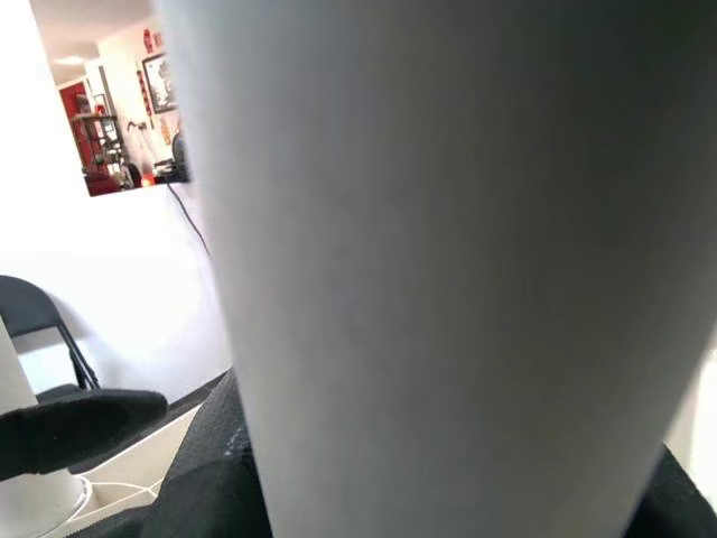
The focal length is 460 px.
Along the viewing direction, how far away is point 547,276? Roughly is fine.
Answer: 4 centimeters
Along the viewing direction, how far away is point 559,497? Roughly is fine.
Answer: 6 centimeters
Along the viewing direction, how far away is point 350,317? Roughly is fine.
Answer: 5 centimeters
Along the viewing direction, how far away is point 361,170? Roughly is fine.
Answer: 4 centimeters
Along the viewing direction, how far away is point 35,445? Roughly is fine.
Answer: 18 centimeters
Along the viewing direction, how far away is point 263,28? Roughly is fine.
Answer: 4 centimeters
